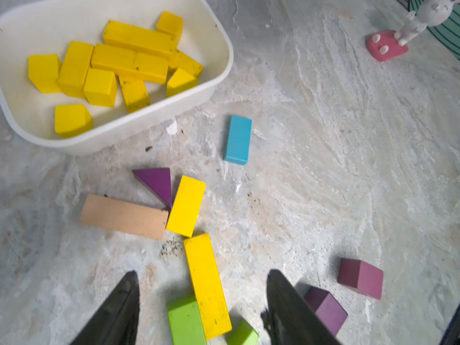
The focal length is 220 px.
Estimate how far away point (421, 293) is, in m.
0.283
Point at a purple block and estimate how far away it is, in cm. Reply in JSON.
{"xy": [327, 308], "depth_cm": 22.9}
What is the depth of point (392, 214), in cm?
31.1
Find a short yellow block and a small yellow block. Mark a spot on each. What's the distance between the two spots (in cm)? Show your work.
Short yellow block: at (73, 74), depth ≈ 25.9 cm
Small yellow block: at (199, 250), depth ≈ 23.8 cm
Gap in the image plane ≈ 23.7 cm
Depth gap = 25.9 − 23.8 = 2.1 cm
Straight-line distance = √(gap in the image plane² + depth gap²) = √(23.7² + 2.1²) = 23.8 cm
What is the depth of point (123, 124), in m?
0.220
